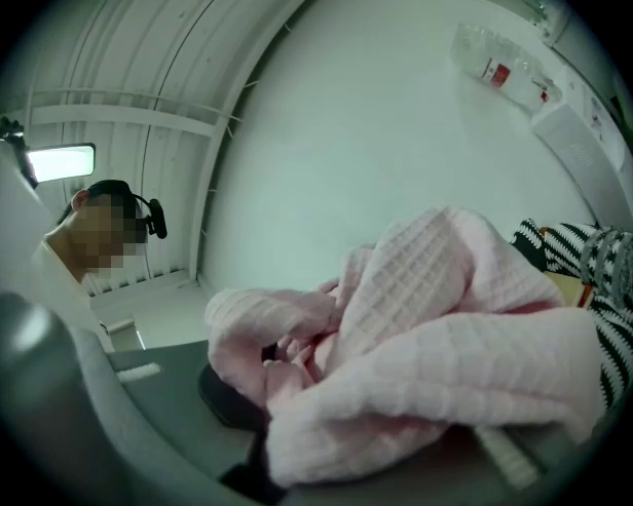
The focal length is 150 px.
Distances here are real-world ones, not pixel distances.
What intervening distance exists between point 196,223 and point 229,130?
1.072 metres

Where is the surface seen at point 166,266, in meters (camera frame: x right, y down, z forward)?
(-2.081, 0.190, 1.642)

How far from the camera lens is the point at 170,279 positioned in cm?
169.6

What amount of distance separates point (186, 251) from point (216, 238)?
713 millimetres

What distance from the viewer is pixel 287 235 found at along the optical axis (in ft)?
3.745

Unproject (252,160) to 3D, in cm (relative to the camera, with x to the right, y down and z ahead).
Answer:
(-54.2, -79.0, 114.7)

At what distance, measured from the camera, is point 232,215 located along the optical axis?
1.384 metres

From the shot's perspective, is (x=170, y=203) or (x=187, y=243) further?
(x=187, y=243)

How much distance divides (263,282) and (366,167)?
122.7cm

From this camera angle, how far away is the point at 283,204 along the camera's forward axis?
1.099 meters

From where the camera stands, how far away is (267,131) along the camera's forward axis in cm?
102.3

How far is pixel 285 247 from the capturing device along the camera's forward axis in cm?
117.4

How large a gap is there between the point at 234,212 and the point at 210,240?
674mm

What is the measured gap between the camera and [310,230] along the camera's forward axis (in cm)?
104.2

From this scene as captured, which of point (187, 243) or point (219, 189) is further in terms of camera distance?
point (187, 243)

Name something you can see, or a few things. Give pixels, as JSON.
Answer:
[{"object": "cloth", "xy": [436, 340]}]

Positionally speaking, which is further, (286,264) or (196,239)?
(196,239)

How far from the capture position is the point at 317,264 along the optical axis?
1.073 metres
